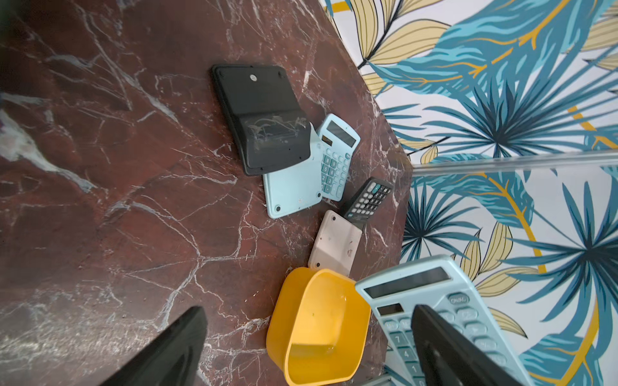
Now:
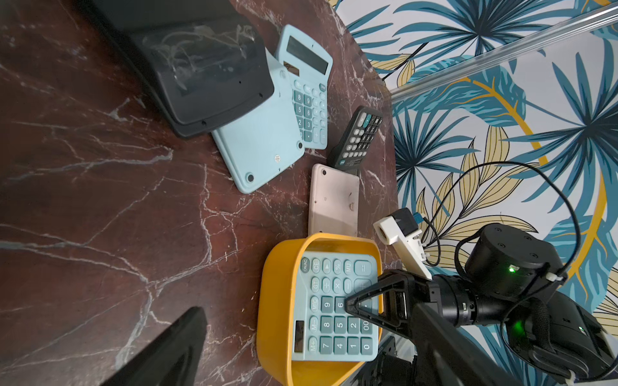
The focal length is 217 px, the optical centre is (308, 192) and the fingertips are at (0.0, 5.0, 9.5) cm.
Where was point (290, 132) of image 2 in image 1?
[314, 184]
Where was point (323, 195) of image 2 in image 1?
[328, 235]
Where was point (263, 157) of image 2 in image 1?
[290, 197]
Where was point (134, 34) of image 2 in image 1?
[241, 117]
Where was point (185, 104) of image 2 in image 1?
[255, 157]
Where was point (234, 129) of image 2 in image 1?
[277, 175]
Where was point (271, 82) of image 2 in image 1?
[309, 151]
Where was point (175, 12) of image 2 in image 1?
[265, 106]
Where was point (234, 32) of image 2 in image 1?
[294, 121]
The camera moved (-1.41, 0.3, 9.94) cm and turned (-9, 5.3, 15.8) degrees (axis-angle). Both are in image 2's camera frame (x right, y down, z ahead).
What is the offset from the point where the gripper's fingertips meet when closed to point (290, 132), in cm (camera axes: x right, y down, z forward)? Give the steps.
Same point in image 1: (314, 184)
Lens distortion: small, but non-square pixels can throw off triangulation
Depth by eye ≈ 29.0 cm
Right of the camera ≈ -2.4 cm
Down from the camera ≈ -7.5 cm
Offset = (right, down, depth) − fingertips = (-2.4, -7.5, 29.0) − (0.0, 5.0, 9.5) = (-2.4, -12.5, 19.5) cm
Between the fingers? no
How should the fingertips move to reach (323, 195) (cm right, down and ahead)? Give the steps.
Same point in image 1: (328, 235)
Lens distortion: small
Without the rotation = (328, 235) rotated by (9, -5.3, -15.8) degrees = (314, 196)
Shift in x = 314 − 323 = -9 px, too small to triangulate
Depth by eye ≈ 35.4 cm
Right of the camera = (x − centre x) × depth ÷ focal length = (323 − 308) × 35.4 ÷ 217 = 2.4 cm
Down from the camera = (y − centre y) × depth ÷ focal length = (195 − 192) × 35.4 ÷ 217 = 0.5 cm
Offset = (right, down, depth) − fingertips = (2.4, 0.5, 35.4) − (0.0, 5.0, 9.5) = (2.4, -4.5, 25.9) cm
Between the fingers? no
